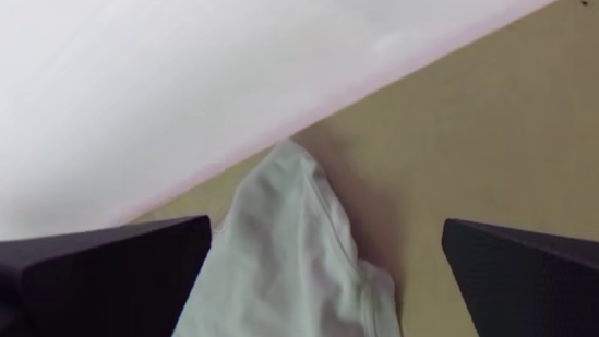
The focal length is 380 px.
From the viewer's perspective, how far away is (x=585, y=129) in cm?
25.0

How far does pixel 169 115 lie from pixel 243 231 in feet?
0.476

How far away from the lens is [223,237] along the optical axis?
16.09 inches

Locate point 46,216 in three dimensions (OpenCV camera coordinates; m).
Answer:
(-0.399, 0.085, 0.490)

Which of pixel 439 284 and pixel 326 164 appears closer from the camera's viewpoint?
pixel 439 284

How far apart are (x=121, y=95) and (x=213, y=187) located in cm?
15.8

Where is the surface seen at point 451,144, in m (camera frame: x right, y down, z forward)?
(0.134, -0.020, 0.312)

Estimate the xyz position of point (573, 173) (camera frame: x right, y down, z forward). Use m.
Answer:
(0.222, 0.010, 0.248)

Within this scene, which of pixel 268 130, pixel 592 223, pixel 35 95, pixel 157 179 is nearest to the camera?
pixel 592 223

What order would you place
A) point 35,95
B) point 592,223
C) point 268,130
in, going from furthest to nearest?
point 268,130 > point 35,95 > point 592,223

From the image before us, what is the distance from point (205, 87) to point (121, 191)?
222 mm

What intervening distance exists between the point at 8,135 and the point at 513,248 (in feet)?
1.519

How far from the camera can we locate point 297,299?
34.1cm

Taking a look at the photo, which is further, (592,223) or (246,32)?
(246,32)

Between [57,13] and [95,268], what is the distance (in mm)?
275

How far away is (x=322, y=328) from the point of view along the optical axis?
0.318 meters

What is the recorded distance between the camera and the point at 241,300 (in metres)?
0.371

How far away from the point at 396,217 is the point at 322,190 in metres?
0.081

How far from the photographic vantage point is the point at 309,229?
0.358m

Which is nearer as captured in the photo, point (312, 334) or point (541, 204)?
point (541, 204)

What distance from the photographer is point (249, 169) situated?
0.420 m

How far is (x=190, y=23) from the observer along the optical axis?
0.937 ft

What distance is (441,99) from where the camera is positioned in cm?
33.0
